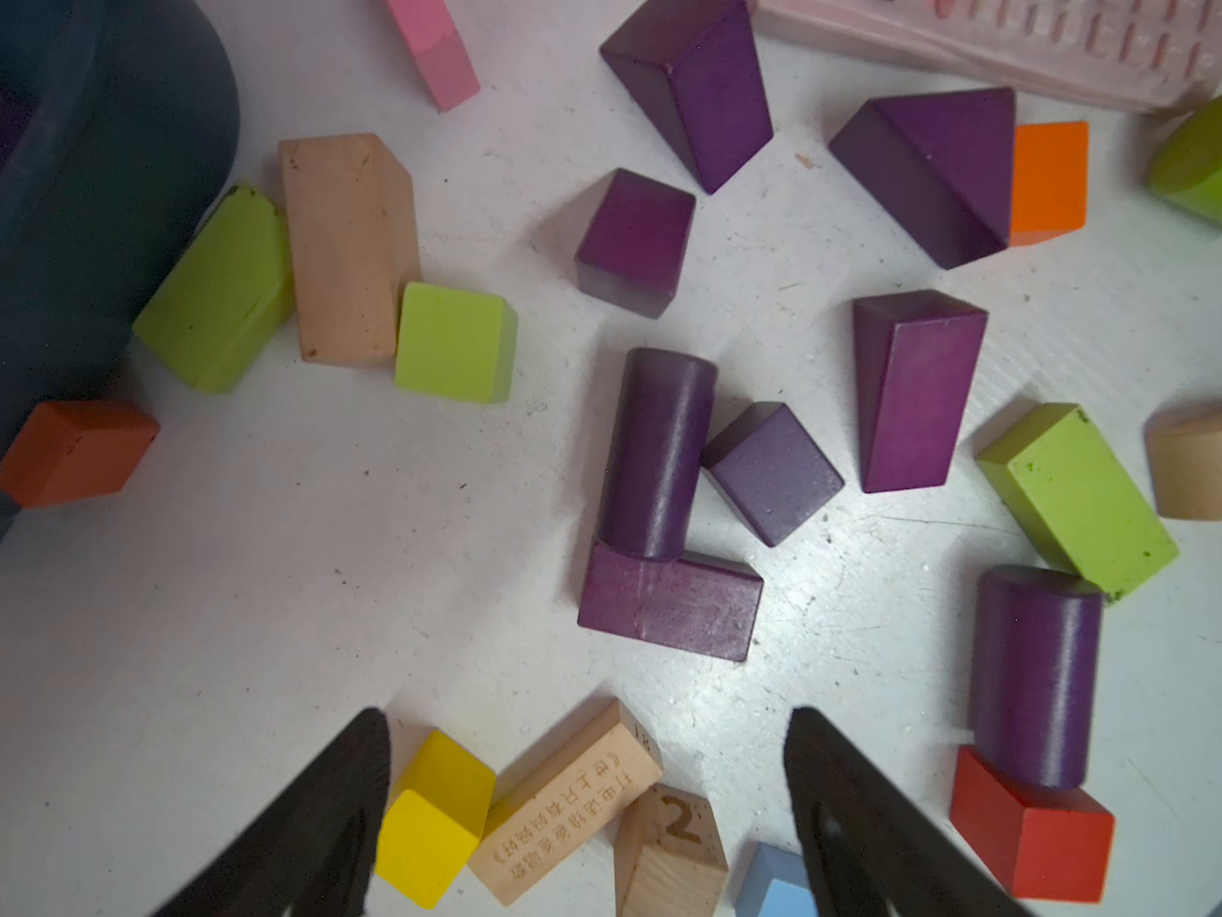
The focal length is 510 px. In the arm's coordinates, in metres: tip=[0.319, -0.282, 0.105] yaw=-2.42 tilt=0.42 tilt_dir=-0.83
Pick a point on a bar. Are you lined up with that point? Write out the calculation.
Bar: pixel (667, 607)
Going straight down, the gripper lands at: (589, 601)
Offset right in the picture ~ 0.026 m
Offset up in the picture ~ -0.002 m
Picture right, in the arm's axes = (cos(yaw), sin(yaw)) = (cos(-2.42), sin(-2.42)) = (-0.751, -0.661)
Picture up, in the arm's axes = (-sin(yaw), cos(yaw)) = (0.661, -0.751)
Move = offset right * picture right + offset up * picture up = 0.026 * (-0.751, -0.661) + (-0.002) * (0.661, -0.751) = (-0.021, -0.016) m
Target = tip + move = (0.319, -0.282) + (-0.021, -0.016) = (0.298, -0.298) m
Length of the move = sqrt((-0.021)**2 + (-0.016)**2) = 0.026 m
Lined up (within 0.02 m)? 0.026 >= 0.02, so no
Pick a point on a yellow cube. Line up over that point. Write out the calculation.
Yellow cube: pixel (437, 817)
Going straight down, the gripper lands at: (589, 601)
Offset right in the picture ~ -0.048 m
Offset up in the picture ~ -0.060 m
Picture right, in the arm's axes = (cos(yaw), sin(yaw)) = (cos(-2.42), sin(-2.42)) = (-0.751, -0.661)
Picture up, in the arm's axes = (-sin(yaw), cos(yaw)) = (0.661, -0.751)
Move = offset right * picture right + offset up * picture up = -0.048 * (-0.751, -0.661) + (-0.060) * (0.661, -0.751) = (-0.004, 0.077) m
Target = tip + move = (0.319, -0.282) + (-0.004, 0.077) = (0.315, -0.205) m
Length of the move = sqrt((-0.004)**2 + 0.077**2) = 0.077 m
Already lined up (within 0.02 m)? 0.077 >= 0.02, so no
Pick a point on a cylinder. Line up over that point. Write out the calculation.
Cylinder: pixel (660, 452)
Going straight down, the gripper lands at: (589, 601)
Offset right in the picture ~ 0.022 m
Offset up in the picture ~ 0.047 m
Picture right, in the arm's axes = (cos(yaw), sin(yaw)) = (cos(-2.42), sin(-2.42)) = (-0.751, -0.661)
Picture up, in the arm's axes = (-sin(yaw), cos(yaw)) = (0.661, -0.751)
Move = offset right * picture right + offset up * picture up = 0.022 * (-0.751, -0.661) + 0.047 * (0.661, -0.751) = (0.015, -0.050) m
Target = tip + move = (0.319, -0.282) + (0.015, -0.050) = (0.334, -0.332) m
Length of the move = sqrt(0.015**2 + (-0.050)**2) = 0.052 m
Already lined up (within 0.02 m)? 0.052 >= 0.02, so no
